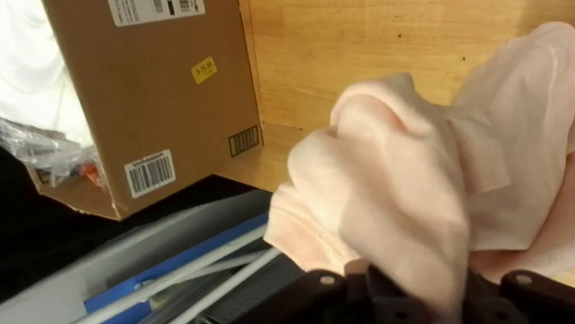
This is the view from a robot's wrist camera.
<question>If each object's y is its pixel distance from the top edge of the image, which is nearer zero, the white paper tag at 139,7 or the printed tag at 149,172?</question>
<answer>The white paper tag</answer>
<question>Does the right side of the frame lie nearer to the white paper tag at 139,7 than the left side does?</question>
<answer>No</answer>
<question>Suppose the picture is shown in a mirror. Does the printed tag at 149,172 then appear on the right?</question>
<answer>Yes</answer>
